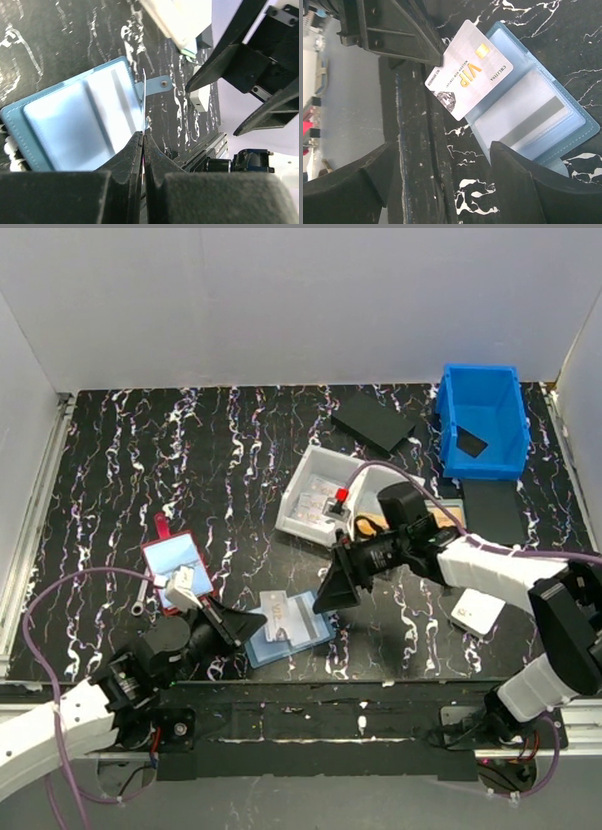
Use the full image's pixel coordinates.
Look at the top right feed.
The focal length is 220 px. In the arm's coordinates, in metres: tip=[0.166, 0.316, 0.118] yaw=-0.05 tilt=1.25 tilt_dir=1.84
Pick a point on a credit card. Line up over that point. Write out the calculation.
Credit card: at (461, 68)
Where the gripper would land: (517, 154)
Error right in the image: about -0.011 m
Error up in the image: about 0.073 m
Image right, in the arm's axes = (cos(yaw), sin(yaw)) = (cos(-0.05), sin(-0.05)) = (0.999, -0.050)
Image up, in the arm's axes = (-sin(yaw), cos(yaw)) = (0.050, 0.999)
Move = error right * image right + error up * image up = -0.011 * (0.999, -0.050) + 0.073 * (0.050, 0.999) = (-0.007, 0.073) m
Target = tip + move = (0.166, 0.316) + (-0.007, 0.073) = (0.159, 0.389) m
Length of the move = sqrt((-0.007)^2 + 0.073^2) = 0.073 m
Lined up before moving (within 0.02 m)? 0.073 >= 0.02, so no
